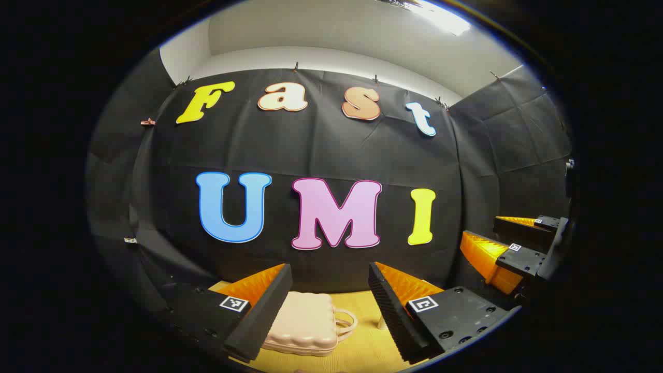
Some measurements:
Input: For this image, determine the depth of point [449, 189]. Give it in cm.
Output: It's roughly 79cm from the lens.
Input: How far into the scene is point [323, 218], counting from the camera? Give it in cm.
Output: Roughly 62cm.
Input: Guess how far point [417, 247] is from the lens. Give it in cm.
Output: The depth is 71cm.
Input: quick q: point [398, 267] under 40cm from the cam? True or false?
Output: False
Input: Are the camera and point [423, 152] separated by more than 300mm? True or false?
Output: True
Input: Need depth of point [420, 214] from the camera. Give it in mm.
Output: Roughly 724mm from the viewpoint.
